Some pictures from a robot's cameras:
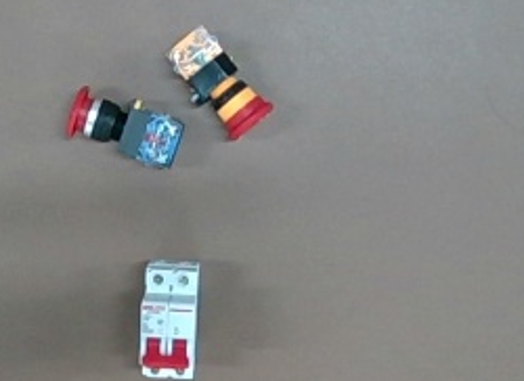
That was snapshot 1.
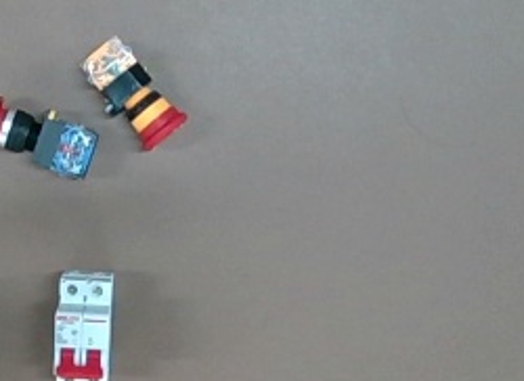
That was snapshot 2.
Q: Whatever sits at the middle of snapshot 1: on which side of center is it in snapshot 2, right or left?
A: Left.
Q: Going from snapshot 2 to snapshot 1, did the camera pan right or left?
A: Left.
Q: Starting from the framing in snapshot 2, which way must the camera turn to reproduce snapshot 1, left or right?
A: Left.
